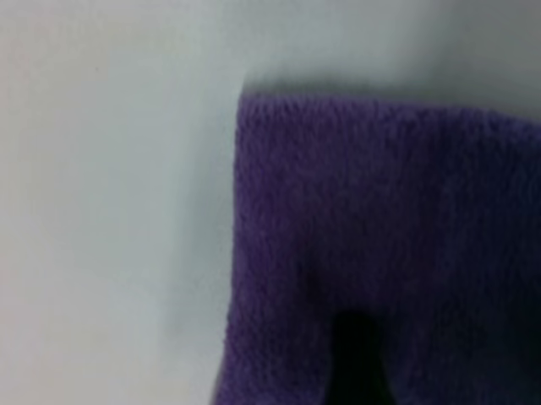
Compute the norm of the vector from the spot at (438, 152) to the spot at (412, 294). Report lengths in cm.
~3.5cm

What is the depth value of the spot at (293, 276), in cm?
That's 12.5cm.

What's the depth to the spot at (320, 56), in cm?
11.1cm, roughly.

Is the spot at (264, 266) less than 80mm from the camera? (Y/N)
N

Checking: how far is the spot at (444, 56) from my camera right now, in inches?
The depth is 4.4in.

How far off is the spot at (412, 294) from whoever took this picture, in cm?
It's roughly 12.6cm from the lens.

